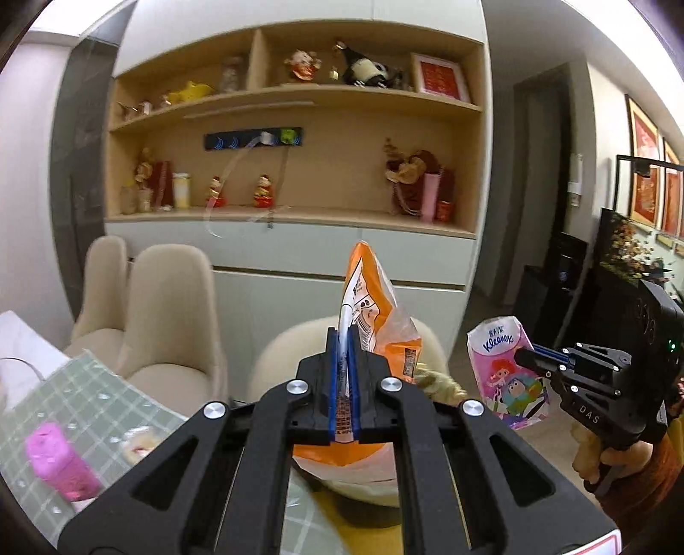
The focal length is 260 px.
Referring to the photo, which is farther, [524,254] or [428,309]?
[524,254]

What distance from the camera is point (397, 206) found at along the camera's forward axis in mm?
1093

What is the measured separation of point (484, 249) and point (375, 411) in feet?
9.30

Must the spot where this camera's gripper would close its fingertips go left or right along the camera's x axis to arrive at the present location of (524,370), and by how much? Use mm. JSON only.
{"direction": "right", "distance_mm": 169}

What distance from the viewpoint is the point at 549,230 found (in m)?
2.11

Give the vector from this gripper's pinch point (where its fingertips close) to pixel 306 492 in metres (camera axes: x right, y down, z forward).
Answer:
(-0.041, 0.246, 0.113)

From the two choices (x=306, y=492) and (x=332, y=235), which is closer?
(x=306, y=492)

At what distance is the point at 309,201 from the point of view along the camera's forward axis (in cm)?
111.7

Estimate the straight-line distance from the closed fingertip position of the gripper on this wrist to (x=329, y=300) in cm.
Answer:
82.7

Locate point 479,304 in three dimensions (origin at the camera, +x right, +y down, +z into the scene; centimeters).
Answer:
(142.1, 33.4, 238.5)

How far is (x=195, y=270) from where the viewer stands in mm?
761

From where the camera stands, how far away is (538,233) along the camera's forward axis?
2137 millimetres

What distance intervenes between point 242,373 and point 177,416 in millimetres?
870

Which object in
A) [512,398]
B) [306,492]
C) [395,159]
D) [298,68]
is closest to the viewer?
[512,398]

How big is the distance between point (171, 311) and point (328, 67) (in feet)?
3.54

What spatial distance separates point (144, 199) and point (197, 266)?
66.6 cm

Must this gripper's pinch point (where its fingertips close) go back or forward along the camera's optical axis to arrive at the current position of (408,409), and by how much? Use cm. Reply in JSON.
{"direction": "back", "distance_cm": 6.0}

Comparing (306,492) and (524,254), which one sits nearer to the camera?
(306,492)

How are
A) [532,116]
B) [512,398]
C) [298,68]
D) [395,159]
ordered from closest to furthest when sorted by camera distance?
[512,398] < [298,68] < [395,159] < [532,116]

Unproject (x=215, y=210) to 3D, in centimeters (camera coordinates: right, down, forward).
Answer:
(-51.9, -25.6, 99.3)

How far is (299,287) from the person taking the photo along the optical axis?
3.092ft

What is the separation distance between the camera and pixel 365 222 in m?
0.85

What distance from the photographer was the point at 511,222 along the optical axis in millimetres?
2141

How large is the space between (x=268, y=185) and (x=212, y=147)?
1.219 feet

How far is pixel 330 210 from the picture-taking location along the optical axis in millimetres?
1062

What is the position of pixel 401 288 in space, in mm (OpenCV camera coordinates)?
(223, 59, 919)

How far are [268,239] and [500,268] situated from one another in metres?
2.37
